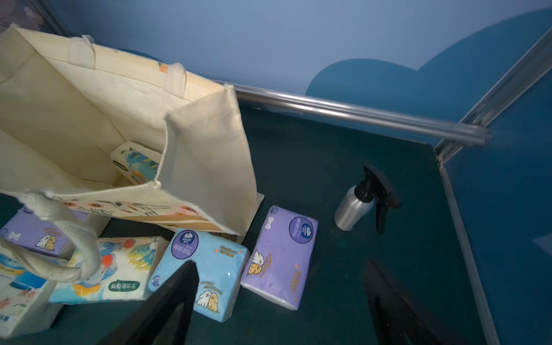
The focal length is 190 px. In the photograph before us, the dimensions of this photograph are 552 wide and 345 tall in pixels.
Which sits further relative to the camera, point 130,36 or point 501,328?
point 130,36

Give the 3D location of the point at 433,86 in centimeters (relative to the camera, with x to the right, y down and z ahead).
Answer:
(36.0, -16.9, 43.6)

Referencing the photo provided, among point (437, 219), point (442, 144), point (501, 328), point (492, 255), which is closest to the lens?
point (501, 328)

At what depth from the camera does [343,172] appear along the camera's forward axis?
20.05 inches

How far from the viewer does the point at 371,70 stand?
44.3cm

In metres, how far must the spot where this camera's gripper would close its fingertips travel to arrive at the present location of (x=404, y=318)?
0.049

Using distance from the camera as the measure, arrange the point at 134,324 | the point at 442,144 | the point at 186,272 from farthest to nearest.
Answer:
the point at 442,144
the point at 186,272
the point at 134,324

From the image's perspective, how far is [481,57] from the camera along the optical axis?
36.9cm

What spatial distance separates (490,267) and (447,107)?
330 mm

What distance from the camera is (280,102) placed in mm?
552

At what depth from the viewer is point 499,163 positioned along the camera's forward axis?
40.0cm

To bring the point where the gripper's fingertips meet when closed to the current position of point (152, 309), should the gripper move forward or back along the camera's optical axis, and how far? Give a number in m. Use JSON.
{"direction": "back", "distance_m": 0.029}

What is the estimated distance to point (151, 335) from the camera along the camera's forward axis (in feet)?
0.207

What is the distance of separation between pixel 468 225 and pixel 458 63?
0.325 m

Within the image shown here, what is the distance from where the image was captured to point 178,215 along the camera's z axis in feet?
0.798

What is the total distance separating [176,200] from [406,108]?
22.16 inches

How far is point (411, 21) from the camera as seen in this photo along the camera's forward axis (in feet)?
1.164

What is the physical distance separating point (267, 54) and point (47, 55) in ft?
1.272

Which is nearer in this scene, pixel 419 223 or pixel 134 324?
pixel 134 324

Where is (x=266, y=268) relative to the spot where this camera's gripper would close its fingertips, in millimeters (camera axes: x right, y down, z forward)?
(-19, 108, 233)

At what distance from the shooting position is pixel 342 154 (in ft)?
1.784

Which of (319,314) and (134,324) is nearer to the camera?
(134,324)

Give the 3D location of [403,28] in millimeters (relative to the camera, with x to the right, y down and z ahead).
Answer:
(244, -245, 366)

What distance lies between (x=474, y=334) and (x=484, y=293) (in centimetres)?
7.5

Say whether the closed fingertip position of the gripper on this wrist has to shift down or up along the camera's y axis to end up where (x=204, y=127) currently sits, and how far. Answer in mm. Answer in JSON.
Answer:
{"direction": "up", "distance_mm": 90}

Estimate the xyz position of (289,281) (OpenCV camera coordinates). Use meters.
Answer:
(0.024, 0.176, 0.319)

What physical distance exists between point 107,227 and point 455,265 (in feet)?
2.396
